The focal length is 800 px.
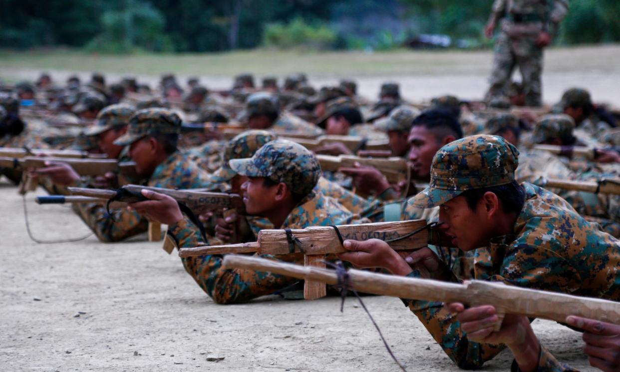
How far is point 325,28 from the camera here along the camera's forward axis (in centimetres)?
5178

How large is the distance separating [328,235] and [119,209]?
4.13 meters

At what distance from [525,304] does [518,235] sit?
86cm

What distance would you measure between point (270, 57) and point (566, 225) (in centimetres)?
4026

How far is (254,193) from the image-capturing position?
4.70 m

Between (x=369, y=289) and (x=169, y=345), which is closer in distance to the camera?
(x=369, y=289)

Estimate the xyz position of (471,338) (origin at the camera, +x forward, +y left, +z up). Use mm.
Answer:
(2656, -535, -506)

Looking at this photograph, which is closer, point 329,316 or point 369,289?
point 369,289

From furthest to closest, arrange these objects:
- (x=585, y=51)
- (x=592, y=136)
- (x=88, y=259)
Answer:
(x=585, y=51) → (x=592, y=136) → (x=88, y=259)

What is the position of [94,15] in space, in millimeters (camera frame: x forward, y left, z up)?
(52938, 14266, 11281)

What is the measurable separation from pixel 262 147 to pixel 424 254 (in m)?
1.56

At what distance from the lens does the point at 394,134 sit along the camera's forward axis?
7809 millimetres

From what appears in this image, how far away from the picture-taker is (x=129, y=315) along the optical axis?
4859 millimetres

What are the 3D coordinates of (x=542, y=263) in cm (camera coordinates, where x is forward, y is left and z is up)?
(326, -94, -32)

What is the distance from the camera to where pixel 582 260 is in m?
3.32

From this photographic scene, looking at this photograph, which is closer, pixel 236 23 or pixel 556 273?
pixel 556 273

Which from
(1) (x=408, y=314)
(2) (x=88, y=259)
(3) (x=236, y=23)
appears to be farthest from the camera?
(3) (x=236, y=23)

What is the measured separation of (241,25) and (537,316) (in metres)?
58.0

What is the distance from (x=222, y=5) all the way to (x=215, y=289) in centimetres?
5541

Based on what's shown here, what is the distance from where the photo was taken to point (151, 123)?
6.56m

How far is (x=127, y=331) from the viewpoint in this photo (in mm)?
4480

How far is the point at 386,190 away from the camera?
6.67m

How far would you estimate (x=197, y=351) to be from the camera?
13.4 feet
